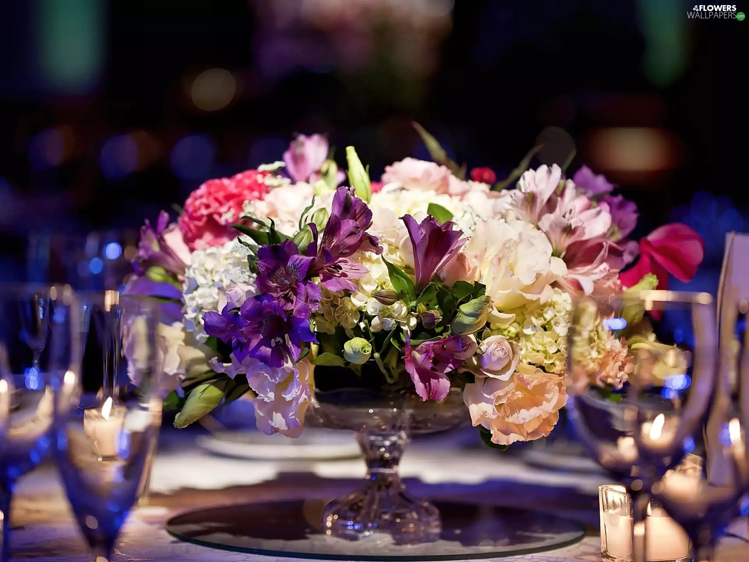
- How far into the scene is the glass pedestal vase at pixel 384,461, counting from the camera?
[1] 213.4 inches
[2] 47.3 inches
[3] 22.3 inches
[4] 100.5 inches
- [2]
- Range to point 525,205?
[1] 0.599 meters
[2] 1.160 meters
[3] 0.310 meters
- [2]
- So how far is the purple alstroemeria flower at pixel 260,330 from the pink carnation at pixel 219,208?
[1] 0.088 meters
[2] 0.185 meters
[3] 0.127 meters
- [2]
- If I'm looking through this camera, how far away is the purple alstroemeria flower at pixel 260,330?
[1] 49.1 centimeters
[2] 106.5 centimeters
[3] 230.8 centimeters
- [2]
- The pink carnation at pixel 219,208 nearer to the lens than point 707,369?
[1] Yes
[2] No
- [2]
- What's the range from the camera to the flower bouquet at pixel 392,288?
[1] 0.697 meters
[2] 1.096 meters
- [2]
